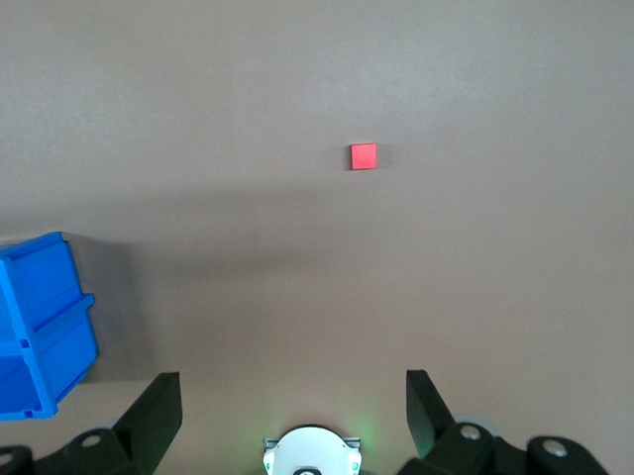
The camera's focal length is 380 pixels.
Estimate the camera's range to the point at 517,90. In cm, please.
55.4 centimetres

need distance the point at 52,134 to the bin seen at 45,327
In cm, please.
29.6 centimetres

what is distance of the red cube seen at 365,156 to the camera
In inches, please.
21.9 inches

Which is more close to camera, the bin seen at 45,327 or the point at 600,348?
the bin seen at 45,327

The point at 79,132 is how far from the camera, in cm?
59.0 centimetres

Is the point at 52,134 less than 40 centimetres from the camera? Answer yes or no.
no

